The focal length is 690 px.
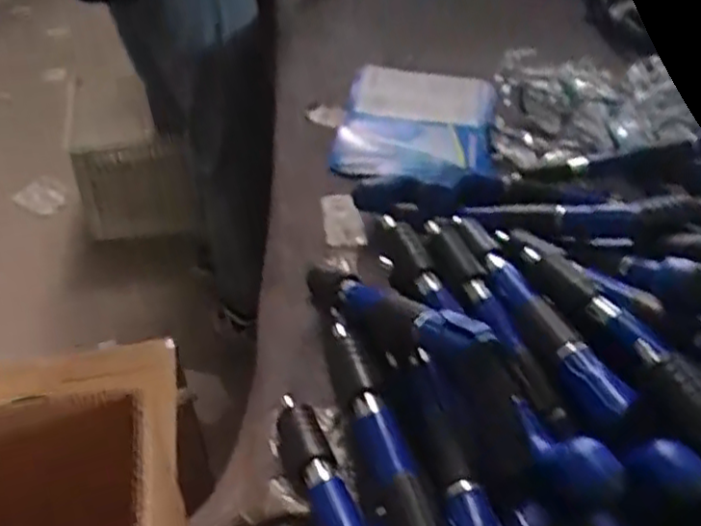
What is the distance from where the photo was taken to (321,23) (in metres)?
1.083

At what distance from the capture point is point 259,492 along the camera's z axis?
57.2 centimetres

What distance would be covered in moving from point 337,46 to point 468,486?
77.6 cm

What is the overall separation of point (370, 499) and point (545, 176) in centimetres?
49.8

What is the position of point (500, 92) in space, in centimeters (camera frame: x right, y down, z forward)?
(22.4, -25.5, 103.0)

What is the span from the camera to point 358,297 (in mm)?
651

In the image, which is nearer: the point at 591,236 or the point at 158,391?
the point at 591,236

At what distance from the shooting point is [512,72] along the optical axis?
107.0 centimetres

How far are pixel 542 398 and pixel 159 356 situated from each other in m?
0.679

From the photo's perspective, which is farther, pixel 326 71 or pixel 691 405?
pixel 326 71

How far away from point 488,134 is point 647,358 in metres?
0.502

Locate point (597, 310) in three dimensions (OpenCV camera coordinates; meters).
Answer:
(0.200, 0.039, 0.556)

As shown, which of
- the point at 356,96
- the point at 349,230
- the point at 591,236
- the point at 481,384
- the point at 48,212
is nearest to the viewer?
the point at 481,384

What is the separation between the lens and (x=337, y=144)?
90.9cm

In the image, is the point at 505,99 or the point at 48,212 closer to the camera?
the point at 505,99

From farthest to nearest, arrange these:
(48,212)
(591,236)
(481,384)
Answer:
(48,212), (591,236), (481,384)

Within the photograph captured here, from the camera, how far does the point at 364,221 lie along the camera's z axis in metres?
0.813

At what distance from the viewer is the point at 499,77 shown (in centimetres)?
106.8

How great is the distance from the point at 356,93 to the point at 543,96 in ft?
0.898

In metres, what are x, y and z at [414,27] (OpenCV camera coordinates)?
(0.116, -0.427, 1.246)

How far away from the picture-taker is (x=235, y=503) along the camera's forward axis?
0.608 metres

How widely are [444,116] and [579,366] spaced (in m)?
0.594

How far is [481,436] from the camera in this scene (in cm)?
53.2
